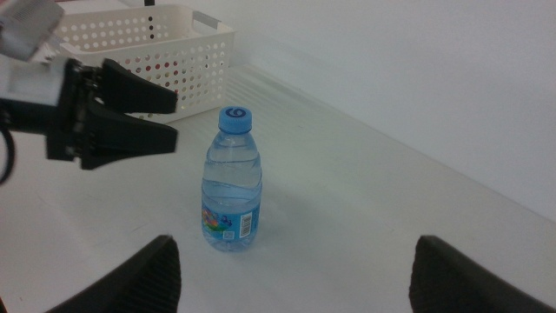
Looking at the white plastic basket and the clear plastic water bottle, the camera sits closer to the clear plastic water bottle.
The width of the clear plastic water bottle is 0.057 m.
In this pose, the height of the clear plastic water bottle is 0.168 m.
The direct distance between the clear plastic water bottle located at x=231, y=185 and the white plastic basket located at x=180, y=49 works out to 0.309 m.
